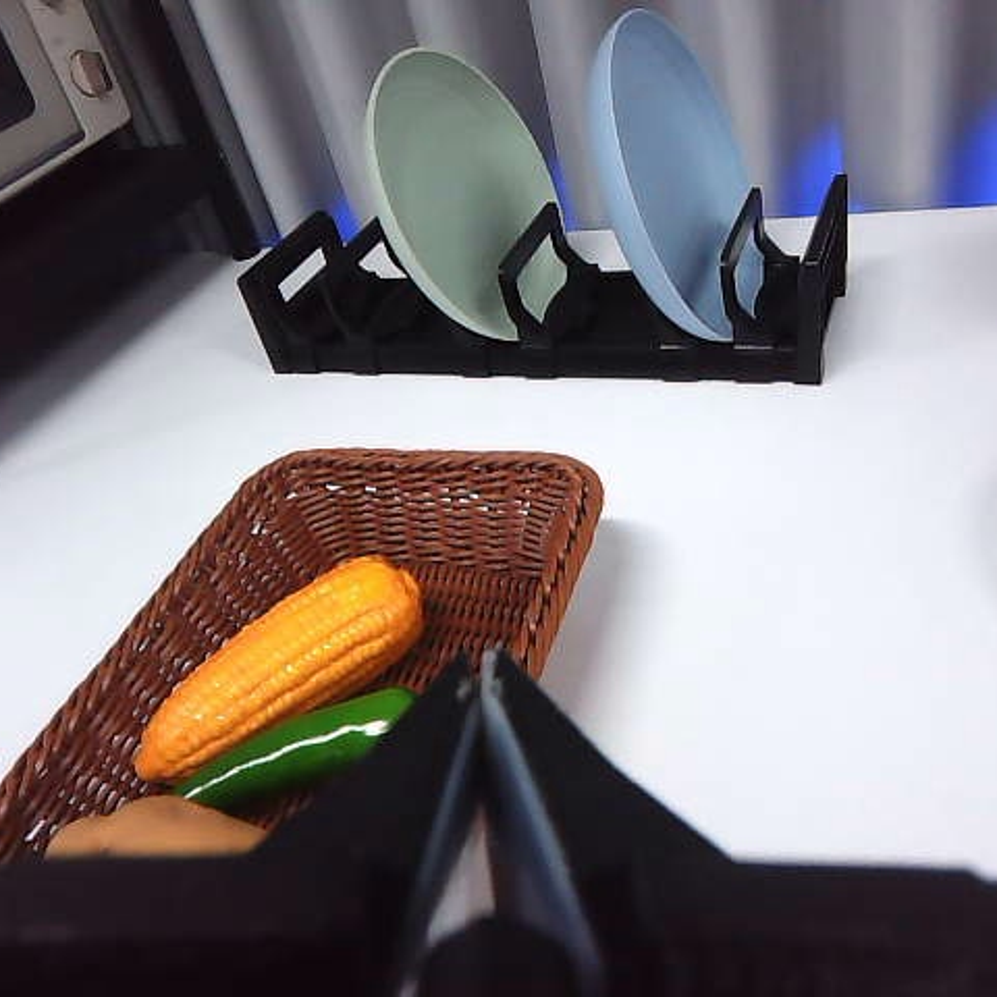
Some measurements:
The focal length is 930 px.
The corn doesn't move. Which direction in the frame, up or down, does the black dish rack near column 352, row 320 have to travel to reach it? Down
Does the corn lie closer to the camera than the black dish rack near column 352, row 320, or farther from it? Closer
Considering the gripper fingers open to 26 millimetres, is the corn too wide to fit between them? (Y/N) Y
